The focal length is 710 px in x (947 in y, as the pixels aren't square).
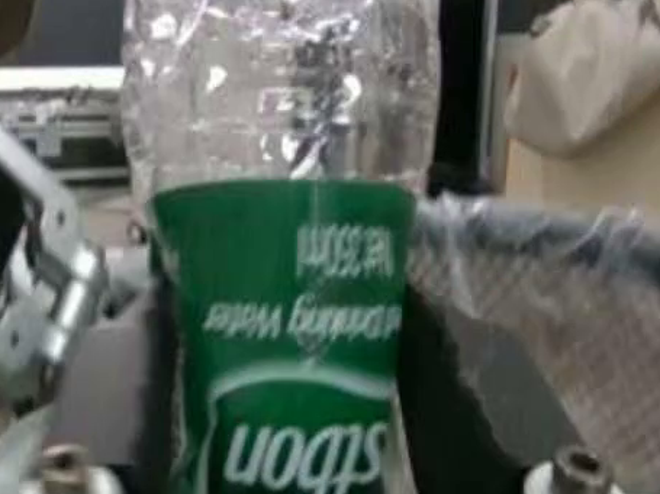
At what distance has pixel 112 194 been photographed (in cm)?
287.9

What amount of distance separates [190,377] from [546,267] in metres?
0.113

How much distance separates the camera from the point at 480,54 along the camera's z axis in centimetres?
245.5

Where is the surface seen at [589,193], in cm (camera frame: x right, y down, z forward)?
(35.0, -5.2, 103.7)

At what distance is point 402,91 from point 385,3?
1.2 centimetres

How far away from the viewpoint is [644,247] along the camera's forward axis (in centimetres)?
18.3

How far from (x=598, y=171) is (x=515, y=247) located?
0.885m

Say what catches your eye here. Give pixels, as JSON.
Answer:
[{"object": "green label", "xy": [279, 446]}]

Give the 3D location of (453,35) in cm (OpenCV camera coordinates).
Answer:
(40.4, -53.0, 253.5)

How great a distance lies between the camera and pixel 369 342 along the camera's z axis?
0.115m

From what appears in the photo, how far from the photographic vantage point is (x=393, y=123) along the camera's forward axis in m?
0.123

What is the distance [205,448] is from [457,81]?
8.207 feet

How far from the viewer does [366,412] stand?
0.115 metres

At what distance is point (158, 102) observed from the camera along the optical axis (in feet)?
0.406

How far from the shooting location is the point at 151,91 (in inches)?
4.91

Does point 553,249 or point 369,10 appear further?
point 553,249

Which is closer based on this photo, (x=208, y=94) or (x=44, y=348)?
(x=208, y=94)

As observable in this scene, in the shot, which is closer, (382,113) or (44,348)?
(382,113)
